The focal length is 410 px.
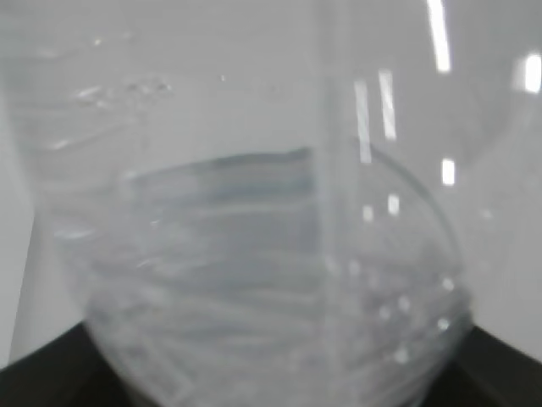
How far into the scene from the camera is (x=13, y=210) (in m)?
0.384

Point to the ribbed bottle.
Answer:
[271, 281]

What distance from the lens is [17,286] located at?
0.365 metres

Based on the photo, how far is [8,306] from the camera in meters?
0.363

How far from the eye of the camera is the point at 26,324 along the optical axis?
0.348 metres

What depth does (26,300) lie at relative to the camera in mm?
353
